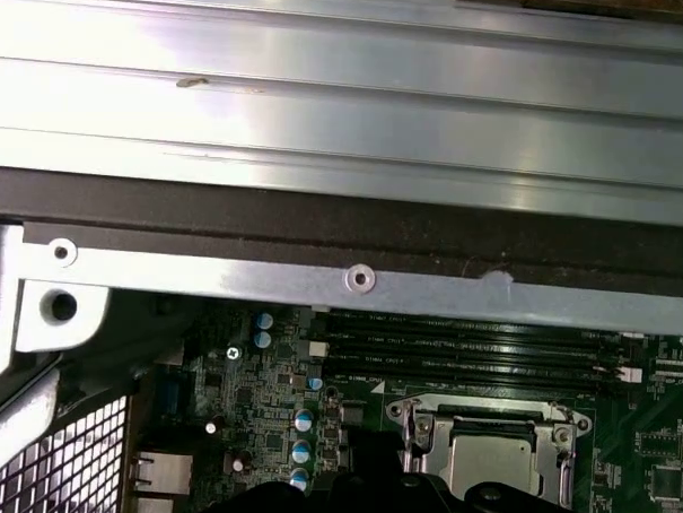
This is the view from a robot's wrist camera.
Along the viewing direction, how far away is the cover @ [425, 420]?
About 21.3 centimetres
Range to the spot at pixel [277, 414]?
About 21.8 centimetres
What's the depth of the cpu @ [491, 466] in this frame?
About 21.0 centimetres
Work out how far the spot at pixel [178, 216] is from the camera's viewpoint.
About 7.3 centimetres
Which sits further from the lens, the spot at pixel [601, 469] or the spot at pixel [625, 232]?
The spot at pixel [601, 469]
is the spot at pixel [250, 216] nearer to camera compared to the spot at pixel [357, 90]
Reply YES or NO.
YES
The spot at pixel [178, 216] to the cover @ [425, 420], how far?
About 17.7 centimetres
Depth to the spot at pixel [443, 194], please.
About 26.3 centimetres
